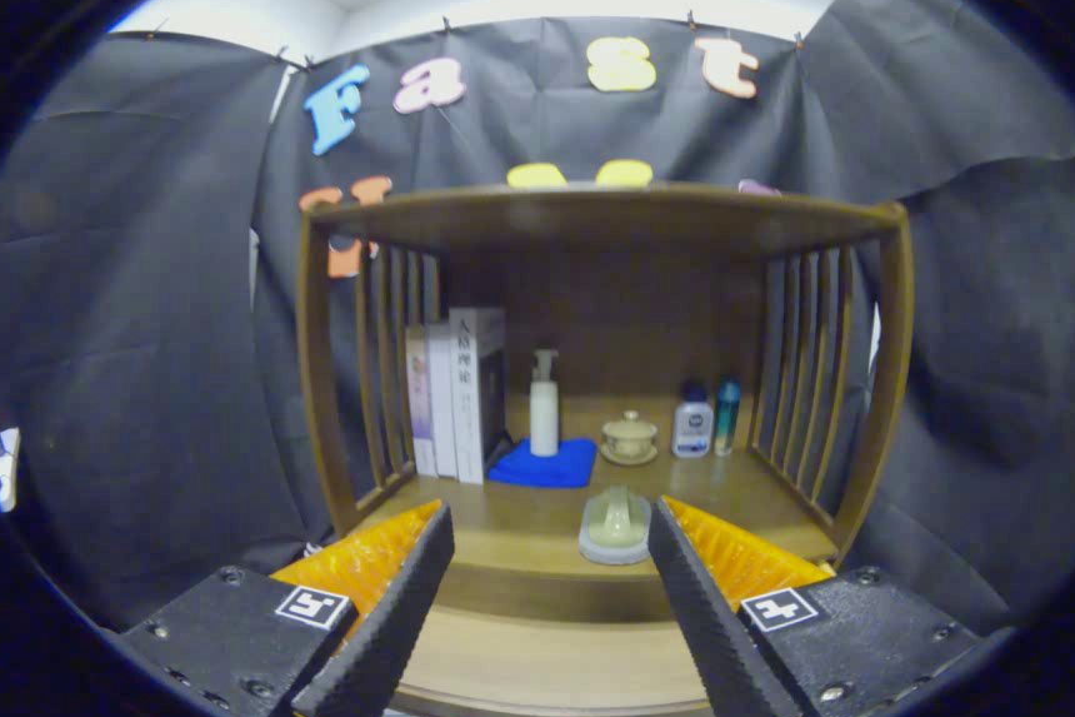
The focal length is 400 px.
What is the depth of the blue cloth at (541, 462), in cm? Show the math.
Real span ≈ 14.0 cm
Edge pixels: (496, 462), (593, 462)
Span in pixels = 593 - 496 = 97 px
Distance = focal length * real span / span in pixels = 400 * 14.0 / 97 = 57.7 cm
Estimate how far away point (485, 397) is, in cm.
53.6
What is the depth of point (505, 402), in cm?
65.7
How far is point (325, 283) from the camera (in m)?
0.337
